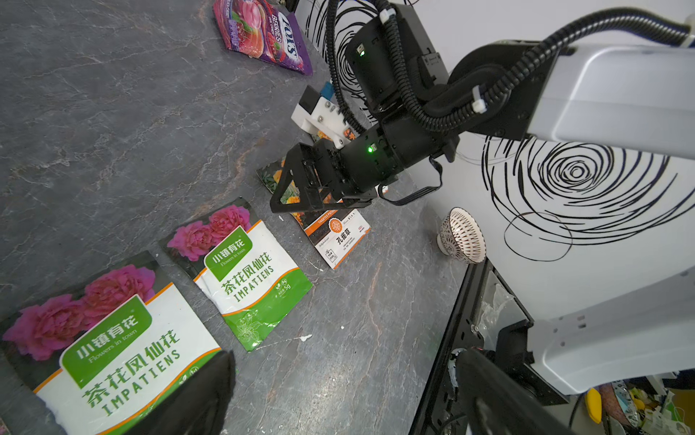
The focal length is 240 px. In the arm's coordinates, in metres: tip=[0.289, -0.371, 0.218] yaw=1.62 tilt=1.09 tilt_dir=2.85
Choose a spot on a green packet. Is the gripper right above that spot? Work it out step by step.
Green packet: pixel (225, 248)
Where the gripper would land: (231, 364)
Gap right in the picture ≈ -0.032 m
Gap up in the picture ≈ 0.110 m
Picture right, in the arm's axes = (cos(yaw), sin(yaw)) = (cos(1.62), sin(1.62)) = (-0.049, 0.999)
Picture up, in the arm's axes = (-sin(yaw), cos(yaw)) = (-0.999, -0.049)
Move = gap right × picture right + gap up × picture up = -0.032 × (-0.049, 0.999) + 0.110 × (-0.999, -0.049) = (-0.108, -0.037) m
Goal = tip + move = (0.289, -0.371) + (-0.108, -0.037) = (0.181, -0.408) m
Length of the move = √((-0.108)² + (-0.037)²) = 0.114 m
Lined up (within 0.02 m)? 0.114 ≥ 0.02, so no
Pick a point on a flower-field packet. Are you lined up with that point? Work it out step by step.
Flower-field packet: pixel (105, 348)
Where the gripper would land: (231, 364)
Gap right in the picture ≈ -0.102 m
Gap up in the picture ≈ 0.010 m
Picture right, in the arm's axes = (cos(yaw), sin(yaw)) = (cos(1.62), sin(1.62)) = (-0.049, 0.999)
Picture up, in the arm's axes = (-sin(yaw), cos(yaw)) = (-0.999, -0.049)
Move = gap right × picture right + gap up × picture up = -0.102 × (-0.049, 0.999) + 0.010 × (-0.999, -0.049) = (-0.005, -0.102) m
Goal = tip + move = (0.289, -0.371) + (-0.005, -0.102) = (0.284, -0.473) m
Length of the move = √((-0.005)² + (-0.102)²) = 0.102 m
Lined up (within 0.02 m)? 0.102 ≥ 0.02, so no
